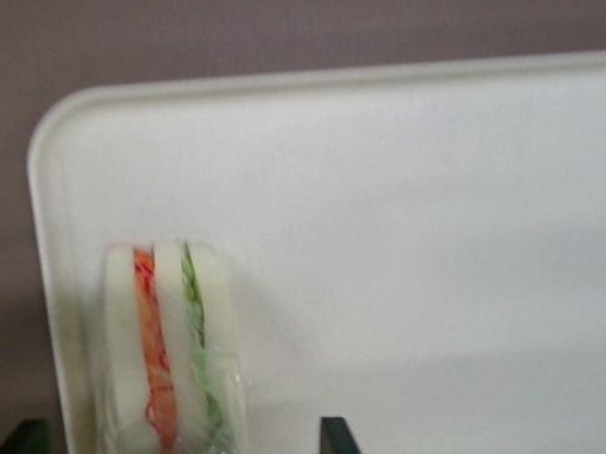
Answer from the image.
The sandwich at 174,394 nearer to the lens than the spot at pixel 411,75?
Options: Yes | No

Yes

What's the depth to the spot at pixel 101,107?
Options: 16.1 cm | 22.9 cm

22.9 cm

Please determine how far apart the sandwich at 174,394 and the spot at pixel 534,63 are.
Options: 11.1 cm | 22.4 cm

22.4 cm

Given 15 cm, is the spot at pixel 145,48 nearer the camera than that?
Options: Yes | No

No

